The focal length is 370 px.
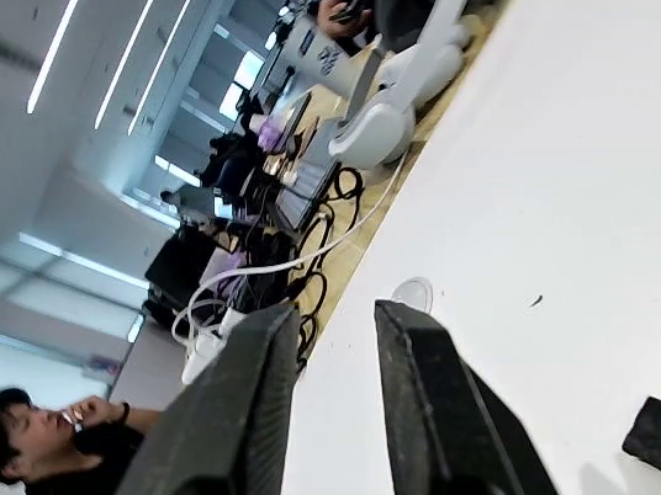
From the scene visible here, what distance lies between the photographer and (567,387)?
167 mm

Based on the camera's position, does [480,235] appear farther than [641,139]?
Yes

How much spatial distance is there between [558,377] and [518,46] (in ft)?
0.99

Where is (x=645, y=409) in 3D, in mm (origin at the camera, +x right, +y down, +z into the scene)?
(117, 60, 132)

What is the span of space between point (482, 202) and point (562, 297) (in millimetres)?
110

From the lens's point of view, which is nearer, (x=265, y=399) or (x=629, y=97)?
(x=265, y=399)

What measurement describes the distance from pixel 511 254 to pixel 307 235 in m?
0.46

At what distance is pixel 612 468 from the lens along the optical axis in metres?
0.14

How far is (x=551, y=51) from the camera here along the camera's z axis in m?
0.30

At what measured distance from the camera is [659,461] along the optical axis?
120mm

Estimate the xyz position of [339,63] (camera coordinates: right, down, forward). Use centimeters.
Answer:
(2.0, -38.3, 83.4)

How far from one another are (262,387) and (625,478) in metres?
0.16

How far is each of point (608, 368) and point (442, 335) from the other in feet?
0.44

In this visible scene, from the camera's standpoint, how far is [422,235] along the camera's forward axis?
0.33m

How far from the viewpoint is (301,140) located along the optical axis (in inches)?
46.64

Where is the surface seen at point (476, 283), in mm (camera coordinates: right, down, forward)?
(98, 25, 248)

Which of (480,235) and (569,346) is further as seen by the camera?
(480,235)

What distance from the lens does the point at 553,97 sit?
27.3cm

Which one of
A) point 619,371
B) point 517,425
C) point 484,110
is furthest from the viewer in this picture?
point 484,110

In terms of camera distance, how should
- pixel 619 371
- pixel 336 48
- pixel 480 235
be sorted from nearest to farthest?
pixel 619 371 → pixel 480 235 → pixel 336 48

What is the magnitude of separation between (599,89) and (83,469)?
125.7 cm

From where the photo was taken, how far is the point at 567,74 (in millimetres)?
271

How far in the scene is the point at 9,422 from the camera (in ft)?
2.83
